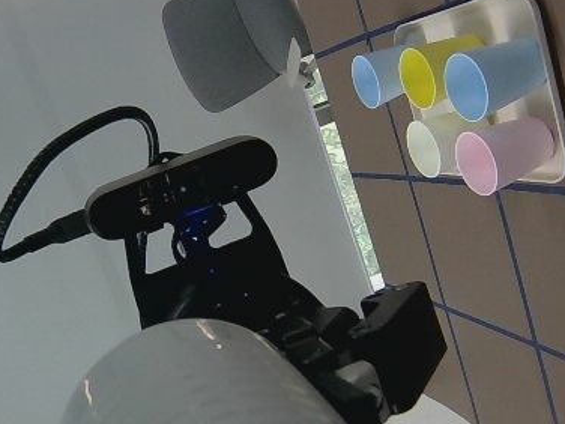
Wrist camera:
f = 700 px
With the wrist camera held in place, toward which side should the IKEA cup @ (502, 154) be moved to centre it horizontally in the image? Left.
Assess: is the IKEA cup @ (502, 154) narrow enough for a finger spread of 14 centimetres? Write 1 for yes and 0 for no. 1
